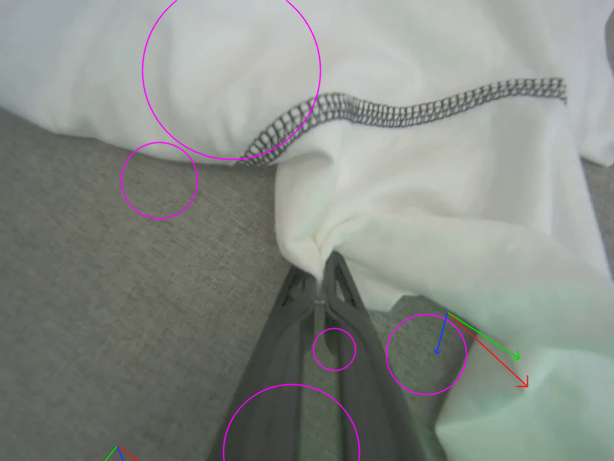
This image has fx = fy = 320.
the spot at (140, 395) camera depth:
9.0 cm.
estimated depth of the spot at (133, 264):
9.9 cm.
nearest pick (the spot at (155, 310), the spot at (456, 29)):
The spot at (155, 310).
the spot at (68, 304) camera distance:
9.3 cm.
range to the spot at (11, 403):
8.6 cm.
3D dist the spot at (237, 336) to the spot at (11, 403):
6.7 cm.
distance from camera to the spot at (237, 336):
9.7 cm.
